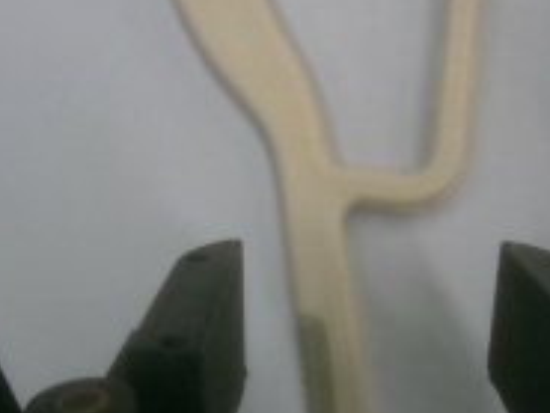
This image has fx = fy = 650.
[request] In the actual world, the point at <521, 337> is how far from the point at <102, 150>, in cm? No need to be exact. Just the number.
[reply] 9
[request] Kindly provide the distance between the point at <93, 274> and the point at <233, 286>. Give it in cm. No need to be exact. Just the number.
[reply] 6
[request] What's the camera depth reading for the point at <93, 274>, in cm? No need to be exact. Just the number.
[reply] 13
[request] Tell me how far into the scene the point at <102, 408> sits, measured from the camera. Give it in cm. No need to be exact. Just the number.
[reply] 7
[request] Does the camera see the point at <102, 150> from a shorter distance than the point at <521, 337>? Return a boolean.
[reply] false
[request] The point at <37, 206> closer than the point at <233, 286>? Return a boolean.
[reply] false
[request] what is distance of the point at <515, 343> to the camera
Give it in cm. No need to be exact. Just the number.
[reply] 9
